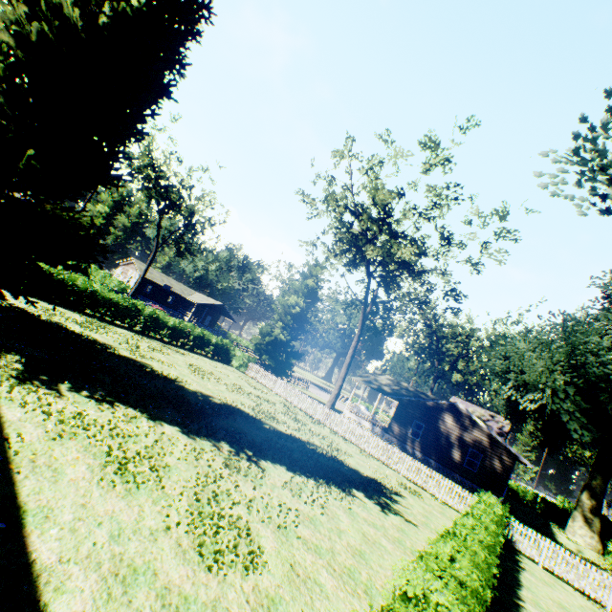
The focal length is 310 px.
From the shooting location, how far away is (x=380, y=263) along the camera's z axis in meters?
26.5

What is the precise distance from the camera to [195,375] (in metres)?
19.4

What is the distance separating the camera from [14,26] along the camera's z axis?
9.90m

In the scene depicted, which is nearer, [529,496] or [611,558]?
[611,558]

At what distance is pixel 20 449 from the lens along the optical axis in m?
5.93

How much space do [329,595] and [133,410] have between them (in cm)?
768

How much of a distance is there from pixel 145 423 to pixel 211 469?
8.74 ft

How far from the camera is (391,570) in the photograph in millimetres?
8242

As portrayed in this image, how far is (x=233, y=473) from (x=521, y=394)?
31.5 m

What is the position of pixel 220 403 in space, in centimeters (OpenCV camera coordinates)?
(-444, 504, 1588)

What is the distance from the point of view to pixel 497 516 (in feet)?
42.9

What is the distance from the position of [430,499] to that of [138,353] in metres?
19.1

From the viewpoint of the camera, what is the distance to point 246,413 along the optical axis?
16578 mm

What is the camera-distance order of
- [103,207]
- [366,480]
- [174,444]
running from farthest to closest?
[103,207] > [366,480] > [174,444]

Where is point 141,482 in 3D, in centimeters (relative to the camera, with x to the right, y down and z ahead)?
(-363, 389, 674)

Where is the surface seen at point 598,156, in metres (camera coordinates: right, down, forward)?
(9.35, -4.79, 9.79)

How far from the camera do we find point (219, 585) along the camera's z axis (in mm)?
5133

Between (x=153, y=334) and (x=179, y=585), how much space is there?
24806 mm

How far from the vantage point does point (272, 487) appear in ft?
31.4

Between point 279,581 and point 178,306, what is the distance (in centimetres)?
6245

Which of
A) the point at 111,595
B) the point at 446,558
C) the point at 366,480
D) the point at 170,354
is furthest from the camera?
the point at 170,354

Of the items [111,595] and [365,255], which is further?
[365,255]

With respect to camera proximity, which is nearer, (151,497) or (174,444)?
(151,497)
